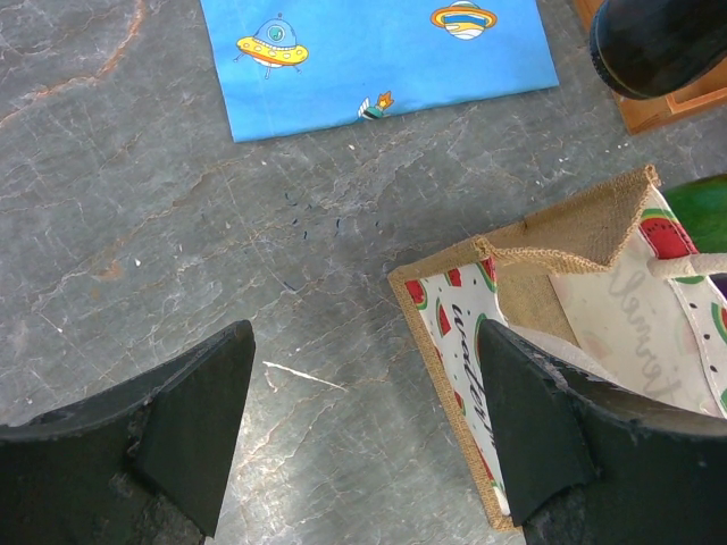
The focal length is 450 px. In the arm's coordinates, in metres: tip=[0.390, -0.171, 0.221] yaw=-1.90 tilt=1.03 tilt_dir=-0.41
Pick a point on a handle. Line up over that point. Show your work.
Handle: pixel (700, 263)
Going straight down, the gripper lands at: (332, 333)
Offset right in the image ≈ 0.178 m
Offset up in the image ≈ 0.031 m
Image right, in the arm's axes = (cos(yaw), sin(yaw)) = (cos(-1.90), sin(-1.90)) = (-0.323, -0.946)
Image up, in the arm's axes = (-sin(yaw), cos(yaw)) = (0.946, -0.323)
Move = offset right × image right + offset up × image up = 0.178 × (-0.323, -0.946) + 0.031 × (0.946, -0.323) = (-0.028, -0.178) m
Target = tip + move = (0.390, -0.171) + (-0.028, -0.178) = (0.362, -0.349) m
Distance to move = √((-0.028)² + (-0.178)²) = 0.180 m
Lined up before moving (within 0.02 m)? 0.180 ≥ 0.02, so no
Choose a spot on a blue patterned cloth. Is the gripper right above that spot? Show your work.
Blue patterned cloth: pixel (303, 67)
Going straight down, the gripper lands at: (332, 333)
Offset right in the image ≈ -0.024 m
Offset up in the image ≈ 0.215 m
Image right, in the arm's axes = (cos(yaw), sin(yaw)) = (cos(-1.90), sin(-1.90)) = (-0.323, -0.946)
Image up, in the arm's axes = (-sin(yaw), cos(yaw)) = (0.946, -0.323)
Move = offset right × image right + offset up × image up = -0.024 × (-0.323, -0.946) + 0.215 × (0.946, -0.323) = (0.211, -0.047) m
Target = tip + move = (0.390, -0.171) + (0.211, -0.047) = (0.601, -0.218) m
Distance to move = √(0.211² + (-0.047)²) = 0.216 m
Lined up (within 0.02 m)? 0.216 ≥ 0.02, so no
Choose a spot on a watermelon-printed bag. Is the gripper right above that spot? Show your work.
Watermelon-printed bag: pixel (634, 307)
Going straight down, the gripper lands at: (332, 333)
Offset right in the image ≈ 0.196 m
Offset up in the image ≈ 0.014 m
Image right, in the arm's axes = (cos(yaw), sin(yaw)) = (cos(-1.90), sin(-1.90)) = (-0.323, -0.946)
Image up, in the arm's axes = (-sin(yaw), cos(yaw)) = (0.946, -0.323)
Move = offset right × image right + offset up × image up = 0.196 × (-0.323, -0.946) + 0.014 × (0.946, -0.323) = (-0.050, -0.190) m
Target = tip + move = (0.390, -0.171) + (-0.050, -0.190) = (0.340, -0.361) m
Distance to move = √((-0.050)² + (-0.190)²) = 0.196 m
Lined up (within 0.02 m)? 0.196 ≥ 0.02, so no
